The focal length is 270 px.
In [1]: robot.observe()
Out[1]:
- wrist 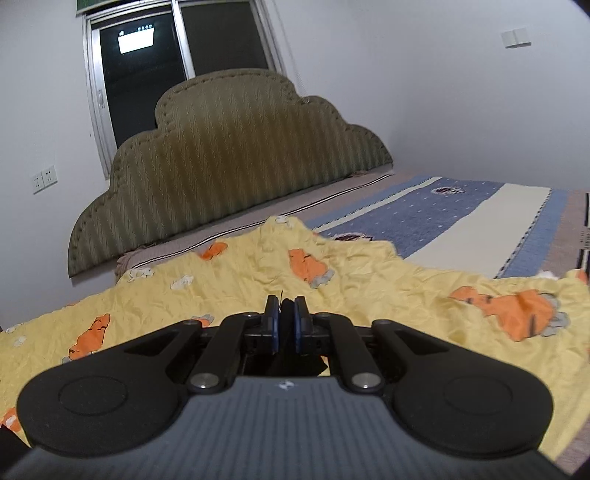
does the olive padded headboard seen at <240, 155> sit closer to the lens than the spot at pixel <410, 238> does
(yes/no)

no

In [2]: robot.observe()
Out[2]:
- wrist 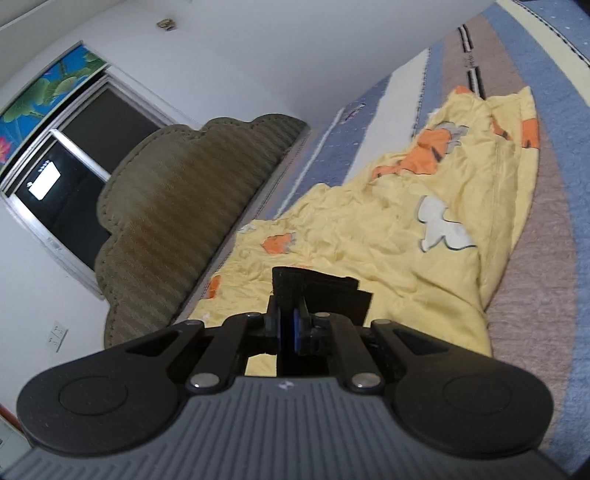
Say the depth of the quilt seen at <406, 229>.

31 cm

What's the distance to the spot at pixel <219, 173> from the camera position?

162 cm

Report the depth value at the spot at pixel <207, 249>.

150 cm

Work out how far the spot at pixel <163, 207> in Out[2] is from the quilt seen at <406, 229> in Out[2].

139 cm

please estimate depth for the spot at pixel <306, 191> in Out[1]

154 cm

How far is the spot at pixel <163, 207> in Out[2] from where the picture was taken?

141 cm

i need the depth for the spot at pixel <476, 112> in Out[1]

119 cm

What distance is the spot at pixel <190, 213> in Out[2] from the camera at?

149 cm

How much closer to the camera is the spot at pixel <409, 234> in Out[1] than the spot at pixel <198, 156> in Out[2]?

89 cm

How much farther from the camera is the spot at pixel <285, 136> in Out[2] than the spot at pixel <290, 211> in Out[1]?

71 cm

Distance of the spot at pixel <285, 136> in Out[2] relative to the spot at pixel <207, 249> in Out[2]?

101 cm

